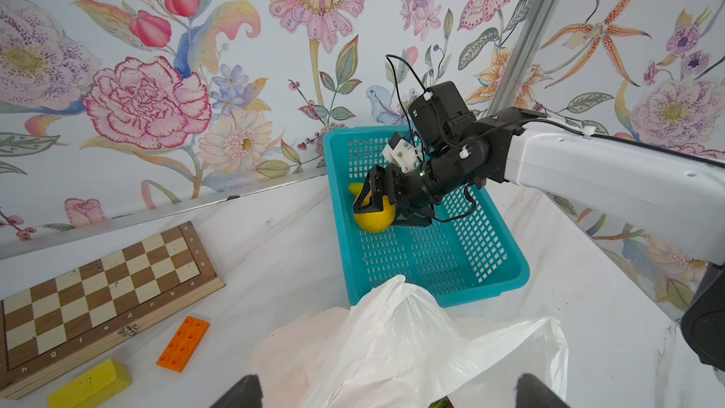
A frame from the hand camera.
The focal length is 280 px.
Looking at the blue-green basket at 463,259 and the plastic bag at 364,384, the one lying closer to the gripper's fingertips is the plastic bag.
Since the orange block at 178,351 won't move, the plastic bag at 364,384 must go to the left in the image to meet it.
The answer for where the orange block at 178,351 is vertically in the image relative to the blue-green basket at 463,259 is down.
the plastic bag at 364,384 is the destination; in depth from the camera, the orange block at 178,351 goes closer
